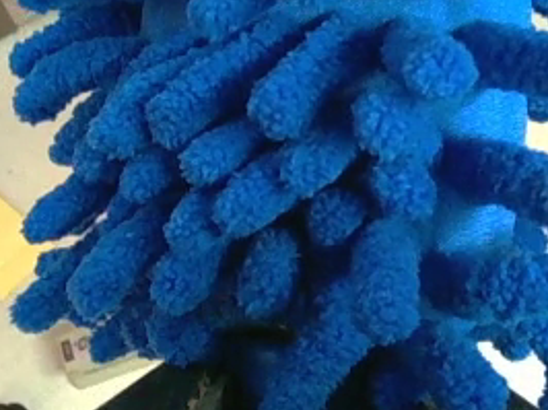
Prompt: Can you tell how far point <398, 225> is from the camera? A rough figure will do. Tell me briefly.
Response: Somewhere near 0.09 m.

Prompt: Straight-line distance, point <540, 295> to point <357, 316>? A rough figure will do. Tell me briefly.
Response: Roughly 0.02 m in a straight line.

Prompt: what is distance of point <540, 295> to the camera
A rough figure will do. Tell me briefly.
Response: Roughly 0.08 m.

